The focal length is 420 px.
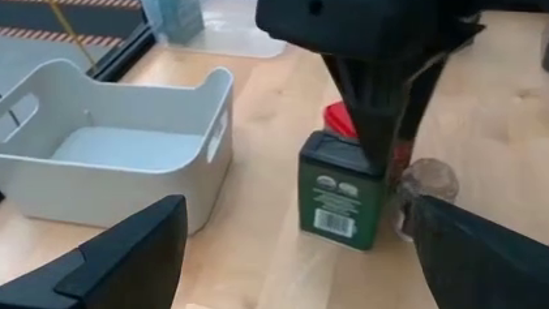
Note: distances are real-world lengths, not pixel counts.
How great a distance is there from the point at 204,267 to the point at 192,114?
157 mm

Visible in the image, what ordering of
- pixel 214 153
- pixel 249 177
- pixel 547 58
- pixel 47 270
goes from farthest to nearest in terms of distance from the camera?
1. pixel 547 58
2. pixel 249 177
3. pixel 214 153
4. pixel 47 270

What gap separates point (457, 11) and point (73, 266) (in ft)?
0.765

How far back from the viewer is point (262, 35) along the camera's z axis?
52.1 cm

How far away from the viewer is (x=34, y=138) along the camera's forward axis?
38.3cm

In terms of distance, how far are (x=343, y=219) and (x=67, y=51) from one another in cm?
247.9

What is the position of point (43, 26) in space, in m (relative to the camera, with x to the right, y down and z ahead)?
(-1.484, -0.820, 2.627)

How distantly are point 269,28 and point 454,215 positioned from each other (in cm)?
10.8

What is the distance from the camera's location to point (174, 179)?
28.0cm

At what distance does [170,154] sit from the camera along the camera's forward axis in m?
0.404

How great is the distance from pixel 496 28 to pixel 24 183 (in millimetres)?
588

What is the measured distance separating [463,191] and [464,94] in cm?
15.0

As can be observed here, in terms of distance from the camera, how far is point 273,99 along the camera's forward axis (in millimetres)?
473

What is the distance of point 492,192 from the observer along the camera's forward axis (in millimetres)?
359

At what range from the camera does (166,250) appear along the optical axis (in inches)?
3.45

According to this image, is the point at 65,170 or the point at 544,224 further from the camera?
the point at 544,224

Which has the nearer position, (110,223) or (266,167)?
(110,223)

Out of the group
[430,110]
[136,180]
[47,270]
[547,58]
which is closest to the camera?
[47,270]

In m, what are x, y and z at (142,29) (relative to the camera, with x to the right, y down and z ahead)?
(-0.185, -0.175, 0.580)

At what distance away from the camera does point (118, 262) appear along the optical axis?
6.6 cm

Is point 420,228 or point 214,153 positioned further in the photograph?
point 214,153

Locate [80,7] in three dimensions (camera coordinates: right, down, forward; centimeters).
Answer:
(-133.7, -101.3, 282.2)

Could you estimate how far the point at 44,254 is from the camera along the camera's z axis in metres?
0.326
